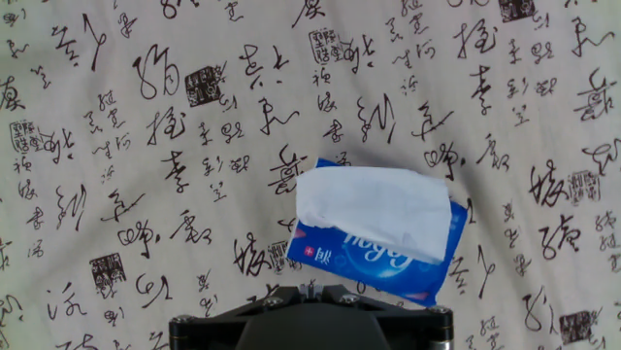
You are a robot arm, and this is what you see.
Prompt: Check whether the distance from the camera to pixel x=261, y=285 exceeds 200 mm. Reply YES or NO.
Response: YES

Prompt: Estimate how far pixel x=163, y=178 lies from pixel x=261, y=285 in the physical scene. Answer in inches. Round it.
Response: My estimate is 5 in.

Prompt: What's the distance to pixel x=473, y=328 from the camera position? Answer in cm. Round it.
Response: About 42 cm.

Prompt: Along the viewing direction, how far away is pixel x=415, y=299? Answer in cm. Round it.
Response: 38 cm.

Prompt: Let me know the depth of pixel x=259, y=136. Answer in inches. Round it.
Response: Around 16 in.

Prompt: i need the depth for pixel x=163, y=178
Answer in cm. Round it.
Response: Roughly 41 cm.

